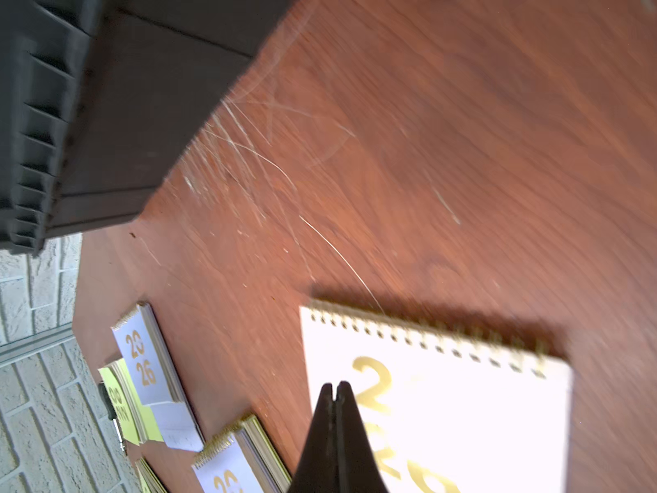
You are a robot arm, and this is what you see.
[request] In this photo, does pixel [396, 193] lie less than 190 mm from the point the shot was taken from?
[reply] Yep
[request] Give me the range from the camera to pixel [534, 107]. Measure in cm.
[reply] About 11.1 cm
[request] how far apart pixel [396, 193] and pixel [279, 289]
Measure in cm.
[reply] About 12.6 cm
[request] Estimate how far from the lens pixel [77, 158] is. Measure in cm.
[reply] About 19.8 cm
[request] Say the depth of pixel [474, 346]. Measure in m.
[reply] About 0.137 m
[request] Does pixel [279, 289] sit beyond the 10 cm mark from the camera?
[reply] Yep
